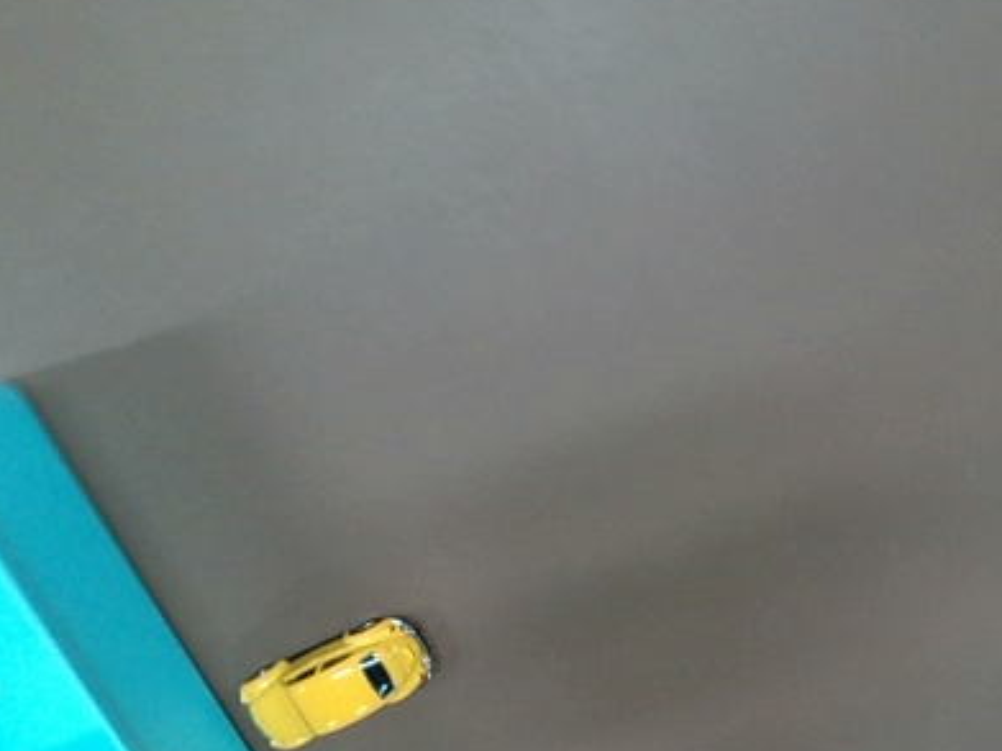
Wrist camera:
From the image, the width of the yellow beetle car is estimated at 4.2cm.
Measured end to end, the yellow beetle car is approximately 9.2cm.
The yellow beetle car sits 48.1cm from the camera.
